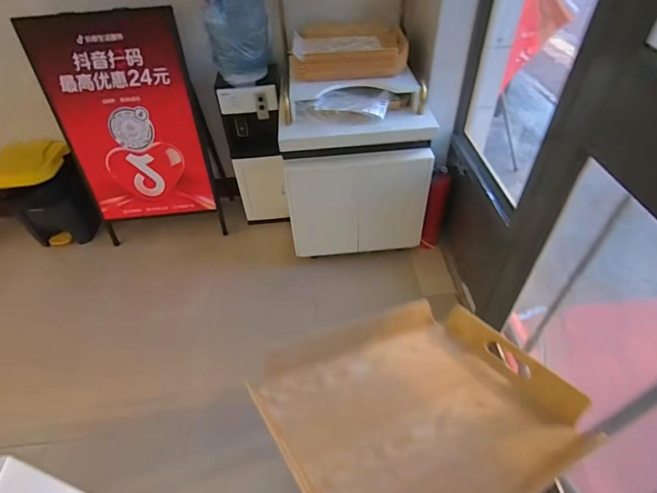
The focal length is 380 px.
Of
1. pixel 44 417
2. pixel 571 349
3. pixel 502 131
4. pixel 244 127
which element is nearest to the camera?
pixel 571 349

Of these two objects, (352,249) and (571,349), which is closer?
(571,349)

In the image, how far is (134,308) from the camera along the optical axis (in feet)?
5.627

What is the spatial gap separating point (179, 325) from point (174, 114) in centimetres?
91.2

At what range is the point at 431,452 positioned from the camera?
49.5cm

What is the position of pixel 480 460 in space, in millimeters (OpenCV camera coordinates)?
(193, 272, 489)

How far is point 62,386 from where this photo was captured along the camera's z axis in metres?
1.392

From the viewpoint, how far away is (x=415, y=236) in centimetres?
175.0

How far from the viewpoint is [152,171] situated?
1814 millimetres

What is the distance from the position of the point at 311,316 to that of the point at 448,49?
1156 mm

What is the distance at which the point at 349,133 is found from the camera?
1.451 m

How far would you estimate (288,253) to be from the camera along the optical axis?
185.2 centimetres

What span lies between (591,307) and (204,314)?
144.5cm

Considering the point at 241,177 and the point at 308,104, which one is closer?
the point at 308,104

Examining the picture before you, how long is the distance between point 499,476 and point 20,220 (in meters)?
2.262

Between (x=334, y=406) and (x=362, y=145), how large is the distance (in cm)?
113.5

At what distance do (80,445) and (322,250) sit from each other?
114.6 cm

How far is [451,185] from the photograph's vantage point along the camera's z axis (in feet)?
5.678

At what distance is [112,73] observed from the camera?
1.561m

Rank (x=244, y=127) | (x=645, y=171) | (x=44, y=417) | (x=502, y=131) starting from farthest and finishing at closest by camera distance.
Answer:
(x=502, y=131) → (x=244, y=127) → (x=44, y=417) → (x=645, y=171)

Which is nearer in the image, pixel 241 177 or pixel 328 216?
pixel 328 216

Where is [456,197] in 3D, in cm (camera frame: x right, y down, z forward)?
(58.0, -22.2, 173.7)

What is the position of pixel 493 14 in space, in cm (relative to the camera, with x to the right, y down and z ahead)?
(57.3, -80.4, 133.2)
